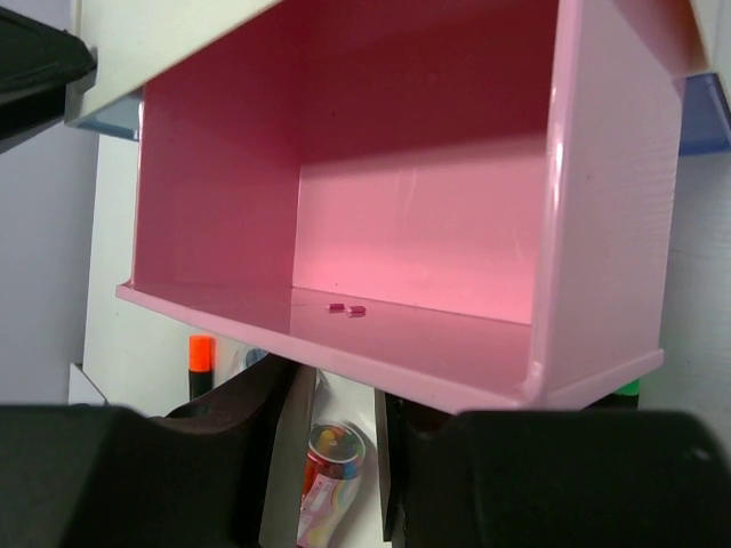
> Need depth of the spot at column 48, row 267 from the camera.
73.8 cm
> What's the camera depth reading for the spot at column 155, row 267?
15.8 cm
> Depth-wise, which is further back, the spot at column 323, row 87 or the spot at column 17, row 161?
The spot at column 17, row 161
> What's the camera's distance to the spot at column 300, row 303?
14.5 cm
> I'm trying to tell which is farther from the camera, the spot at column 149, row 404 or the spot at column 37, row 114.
The spot at column 149, row 404
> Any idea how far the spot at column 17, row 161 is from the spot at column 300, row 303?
77.6 cm
